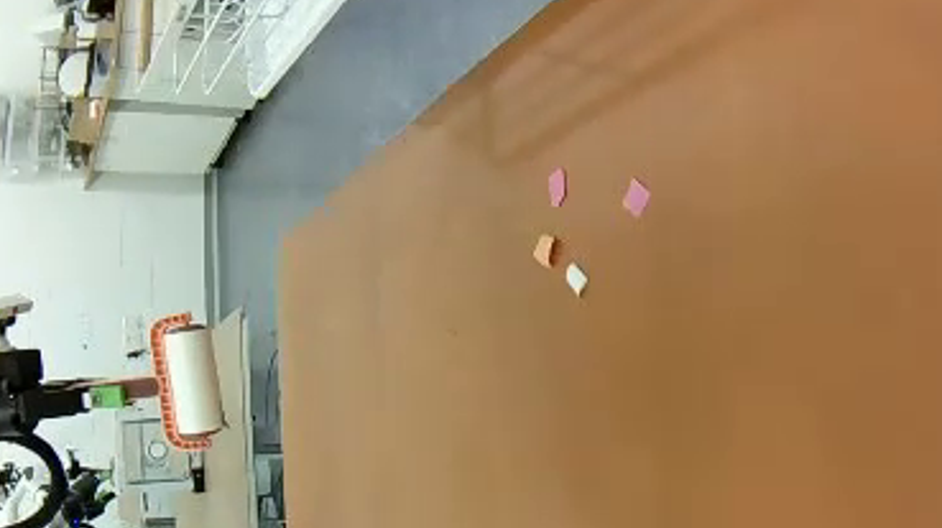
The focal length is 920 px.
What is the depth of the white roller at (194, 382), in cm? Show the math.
True span: about 10.4 cm
Opposite edges: (186, 328), (202, 435)
Apparent span = sqrt((202 - 186)^2 + (435 - 328)^2) = 108 px
Distance from the camera = focal length * true span / apparent span = 920 * 10.4 / 108 = 88.6 cm
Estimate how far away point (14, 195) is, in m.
3.615
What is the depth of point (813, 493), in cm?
44.9
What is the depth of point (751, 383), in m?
0.491
